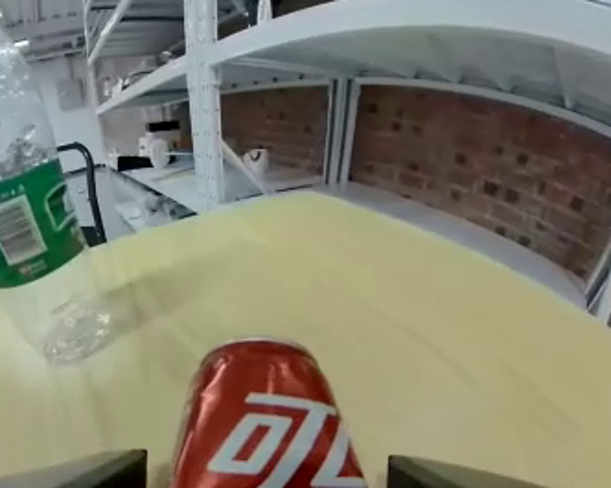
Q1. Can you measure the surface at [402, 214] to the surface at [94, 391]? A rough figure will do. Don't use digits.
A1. Eighty-eight centimetres

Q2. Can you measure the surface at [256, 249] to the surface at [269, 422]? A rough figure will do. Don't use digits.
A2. Twenty-six centimetres

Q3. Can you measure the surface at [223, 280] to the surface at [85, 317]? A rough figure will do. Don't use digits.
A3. Twelve centimetres

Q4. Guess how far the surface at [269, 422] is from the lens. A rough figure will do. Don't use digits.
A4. Six centimetres

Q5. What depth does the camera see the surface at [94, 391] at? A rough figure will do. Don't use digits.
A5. Thirteen centimetres

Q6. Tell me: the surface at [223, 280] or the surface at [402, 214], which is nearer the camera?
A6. The surface at [223, 280]

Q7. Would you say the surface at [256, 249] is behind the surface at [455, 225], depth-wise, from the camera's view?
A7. No

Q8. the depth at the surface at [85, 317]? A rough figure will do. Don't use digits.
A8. Fifteen centimetres

